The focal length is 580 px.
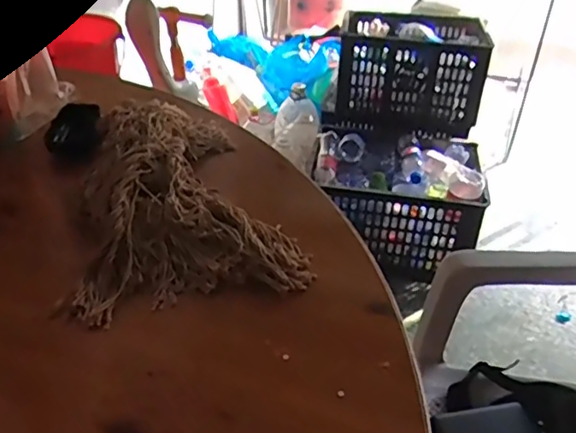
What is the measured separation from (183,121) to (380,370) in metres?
0.429

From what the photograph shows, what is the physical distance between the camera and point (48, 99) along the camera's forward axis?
81.1 cm

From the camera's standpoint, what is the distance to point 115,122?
716 mm

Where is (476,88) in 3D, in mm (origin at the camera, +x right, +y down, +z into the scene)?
(528, -358, 1636)

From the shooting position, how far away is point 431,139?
1737mm

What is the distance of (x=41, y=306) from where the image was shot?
0.533m

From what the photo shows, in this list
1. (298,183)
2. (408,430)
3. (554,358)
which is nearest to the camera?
(408,430)

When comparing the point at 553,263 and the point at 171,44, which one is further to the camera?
the point at 171,44

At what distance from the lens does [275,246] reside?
59.4cm

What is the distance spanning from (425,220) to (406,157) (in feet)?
0.651

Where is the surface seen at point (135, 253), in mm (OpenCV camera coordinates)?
(-148, 36, 567)

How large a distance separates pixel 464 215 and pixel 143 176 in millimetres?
1108

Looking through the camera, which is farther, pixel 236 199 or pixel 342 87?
pixel 342 87

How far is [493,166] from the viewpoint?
2221mm

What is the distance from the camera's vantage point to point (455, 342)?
58.81 inches

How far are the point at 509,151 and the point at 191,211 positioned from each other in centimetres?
173.2

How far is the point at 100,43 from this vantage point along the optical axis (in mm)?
1441

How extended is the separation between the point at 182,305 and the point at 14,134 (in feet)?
1.316

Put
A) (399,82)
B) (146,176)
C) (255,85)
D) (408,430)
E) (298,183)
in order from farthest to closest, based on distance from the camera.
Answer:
(255,85)
(399,82)
(298,183)
(146,176)
(408,430)

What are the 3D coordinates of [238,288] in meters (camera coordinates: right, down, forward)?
(-0.047, 0.068, 0.549)

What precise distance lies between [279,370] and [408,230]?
3.818 ft

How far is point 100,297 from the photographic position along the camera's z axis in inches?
21.13

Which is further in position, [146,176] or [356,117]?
[356,117]
